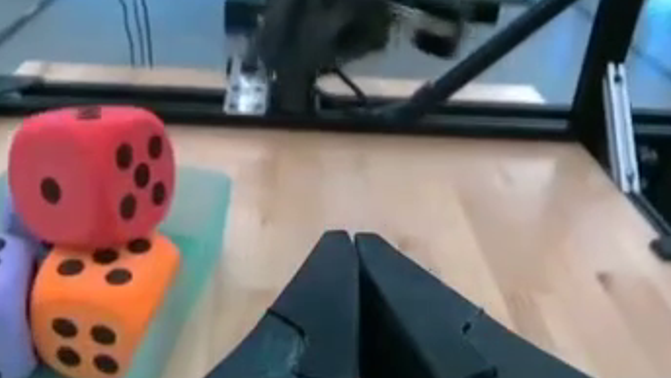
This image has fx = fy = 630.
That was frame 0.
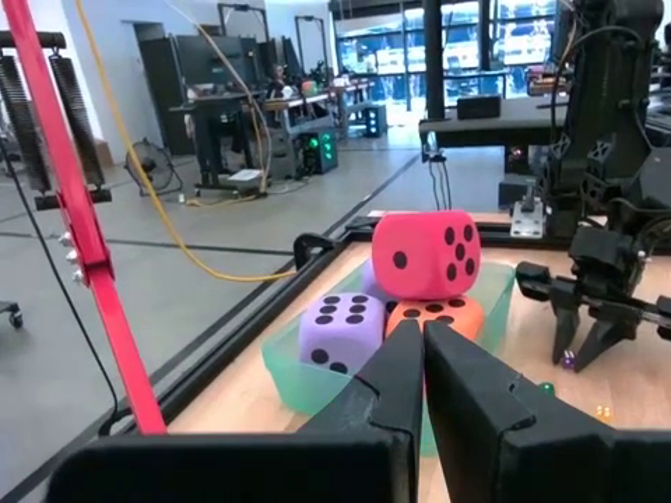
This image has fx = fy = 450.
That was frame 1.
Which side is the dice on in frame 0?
left
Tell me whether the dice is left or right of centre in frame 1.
right
